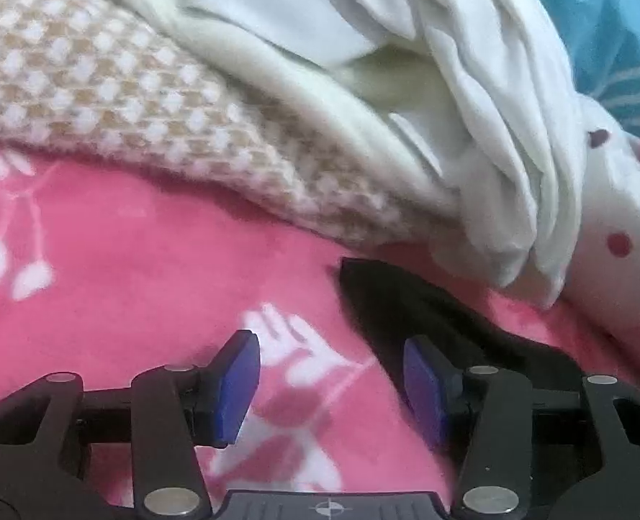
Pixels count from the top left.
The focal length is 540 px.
<question>Find the distance between the point at [280, 36] and the camera. [centimeters]</question>
<answer>19.5 centimeters</answer>
<question>How far does the camera sit from the point at [275, 250] in centimeters?</question>
<answer>21.9 centimeters</answer>
<question>Is it the case that the point at [620, 237] lies farther from the camera than the point at [503, 454]? Reply YES or NO.</question>
<answer>YES</answer>
<question>what depth is the point at [631, 278] at
[centimeters]</question>
<answer>34.7 centimeters</answer>
